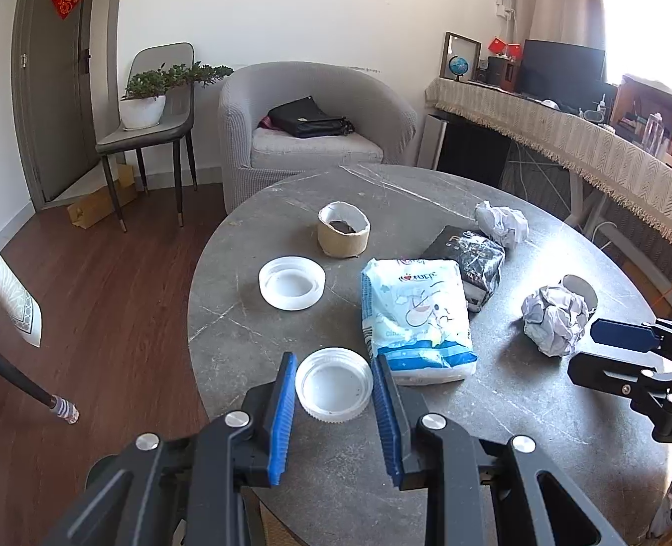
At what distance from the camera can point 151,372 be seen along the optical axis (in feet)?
2.162

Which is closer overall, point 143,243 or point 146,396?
point 146,396

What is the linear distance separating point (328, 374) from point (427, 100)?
179.8 cm

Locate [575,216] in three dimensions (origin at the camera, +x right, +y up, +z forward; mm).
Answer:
(997, 245, 976)

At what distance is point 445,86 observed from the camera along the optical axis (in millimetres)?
1349

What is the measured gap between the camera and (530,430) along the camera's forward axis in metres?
0.123

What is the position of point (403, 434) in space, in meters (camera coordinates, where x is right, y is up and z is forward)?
(0.018, -0.043, 0.073)

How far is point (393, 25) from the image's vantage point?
1204 mm

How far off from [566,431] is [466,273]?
0.120 metres

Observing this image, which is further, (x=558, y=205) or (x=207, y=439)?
(x=558, y=205)

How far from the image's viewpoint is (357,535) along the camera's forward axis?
0.277 feet

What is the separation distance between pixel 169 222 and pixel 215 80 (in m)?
0.685

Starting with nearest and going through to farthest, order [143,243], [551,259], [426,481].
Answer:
[426,481] → [551,259] → [143,243]

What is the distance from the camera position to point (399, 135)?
1019 millimetres

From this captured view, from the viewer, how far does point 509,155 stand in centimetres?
149.3

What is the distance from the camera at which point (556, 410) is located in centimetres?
13.1

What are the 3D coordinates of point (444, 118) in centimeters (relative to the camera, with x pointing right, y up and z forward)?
(57.2, 82.1, 140.0)

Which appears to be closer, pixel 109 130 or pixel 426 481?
pixel 426 481

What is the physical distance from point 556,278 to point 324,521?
27.9cm

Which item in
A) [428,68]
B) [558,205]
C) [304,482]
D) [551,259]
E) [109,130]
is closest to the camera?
[304,482]

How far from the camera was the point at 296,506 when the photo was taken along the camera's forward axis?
0.305 ft

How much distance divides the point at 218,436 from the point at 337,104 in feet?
4.696

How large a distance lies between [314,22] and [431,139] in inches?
34.81
